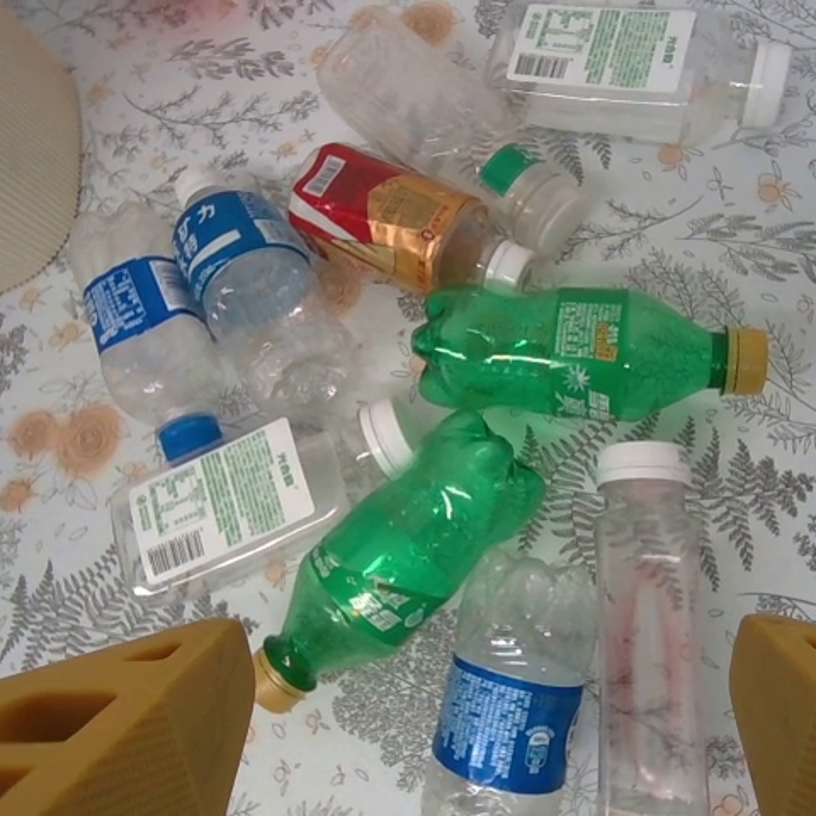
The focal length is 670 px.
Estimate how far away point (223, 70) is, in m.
0.468
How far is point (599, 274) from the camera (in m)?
0.364
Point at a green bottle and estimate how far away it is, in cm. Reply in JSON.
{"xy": [563, 352], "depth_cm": 29.2}
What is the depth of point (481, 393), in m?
0.315
